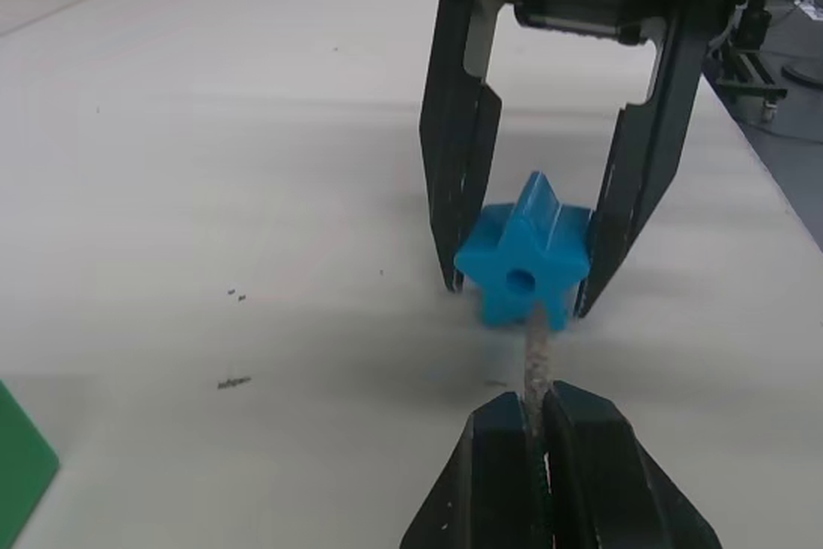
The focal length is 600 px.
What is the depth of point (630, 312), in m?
0.165
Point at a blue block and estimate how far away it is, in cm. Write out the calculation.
Pixel: (523, 267)
Edge pixels: (490, 324), (562, 204)
Size in the image = √((562 − 490)² + (324 − 204)²) = 140 px
Real size ≈ 3.7 cm
Depth = focal length × real size / size in the image = 600 × 3.7 / 140 = 15.9 cm
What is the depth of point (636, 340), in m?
0.157
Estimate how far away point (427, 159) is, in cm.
14.5
